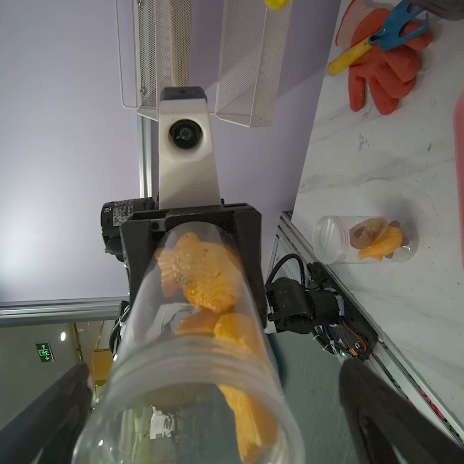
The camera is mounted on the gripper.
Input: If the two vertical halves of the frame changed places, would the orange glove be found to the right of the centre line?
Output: no
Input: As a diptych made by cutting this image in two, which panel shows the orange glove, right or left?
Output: right
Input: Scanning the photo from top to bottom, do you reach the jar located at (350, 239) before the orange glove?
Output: no
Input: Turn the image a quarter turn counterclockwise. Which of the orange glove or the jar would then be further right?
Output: the jar
